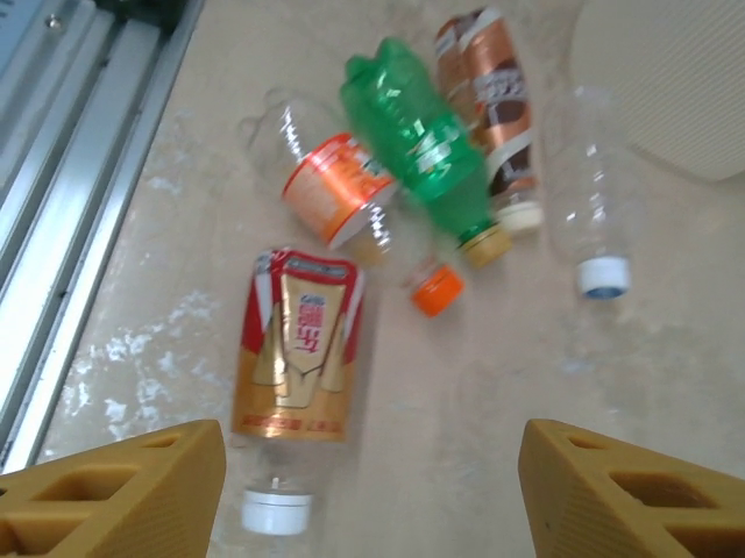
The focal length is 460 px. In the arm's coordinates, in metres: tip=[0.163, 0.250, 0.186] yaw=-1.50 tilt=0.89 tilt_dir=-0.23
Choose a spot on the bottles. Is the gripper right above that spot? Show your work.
Bottles: pixel (425, 145)
Spot straight below the gripper: (266, 449)
Gap right in the image ≈ 0.073 m
Gap up in the image ≈ 0.172 m
Image right, in the arm's axes = (cos(yaw), sin(yaw)) = (cos(-1.50), sin(-1.50)) = (0.071, -0.997)
Image up, in the arm's axes = (-sin(yaw), cos(yaw)) = (0.997, 0.071)
Move = gap right × image right + gap up × image up = 0.073 × (0.071, -0.997) + 0.172 × (0.997, 0.071) = (0.177, -0.061) m
Target = tip + move = (0.163, 0.250) + (0.177, -0.061) = (0.340, 0.189) m
Distance to move = √(0.177² + (-0.061)²) = 0.187 m
Lined up (within 0.02 m)? 0.187 ≥ 0.02, so no
